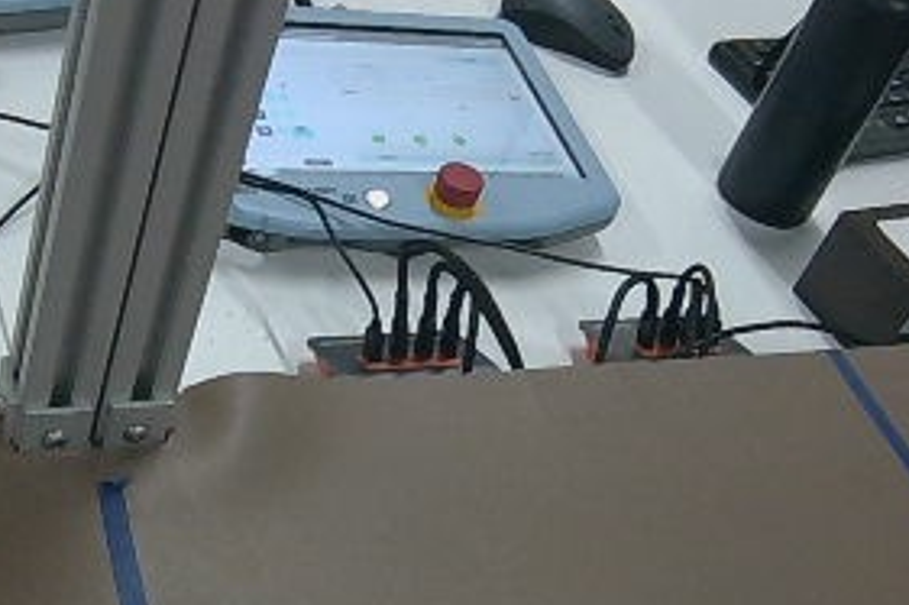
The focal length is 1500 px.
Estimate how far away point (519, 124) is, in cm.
99.9
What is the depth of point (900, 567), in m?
0.681
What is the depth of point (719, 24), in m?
1.247
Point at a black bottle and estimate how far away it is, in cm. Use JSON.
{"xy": [865, 17], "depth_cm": 94.7}
